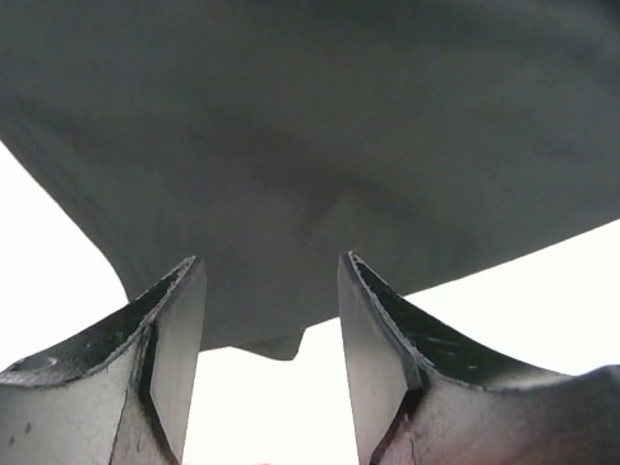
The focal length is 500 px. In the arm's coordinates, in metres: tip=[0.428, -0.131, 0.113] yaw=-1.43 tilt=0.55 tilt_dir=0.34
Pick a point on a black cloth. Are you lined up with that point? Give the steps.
Black cloth: at (265, 87)
Where the gripper would land: (297, 176)
Error right in the picture ≈ -0.014 m
Error up in the picture ≈ 0.042 m
Picture right, in the arm's axes = (cos(yaw), sin(yaw)) = (cos(-1.43), sin(-1.43)) = (0.140, -0.990)
Picture up, in the arm's axes = (-sin(yaw), cos(yaw)) = (0.990, 0.140)
Move = error right · picture right + error up · picture up = -0.014 · (0.140, -0.990) + 0.042 · (0.990, 0.140) = (0.040, 0.020) m
Target = tip + move = (0.428, -0.131) + (0.040, 0.020) = (0.468, -0.111) m
Distance to move = √(0.040² + 0.020²) = 0.045 m
Lined up (within 0.02 m)? 0.045 ≥ 0.02, so no
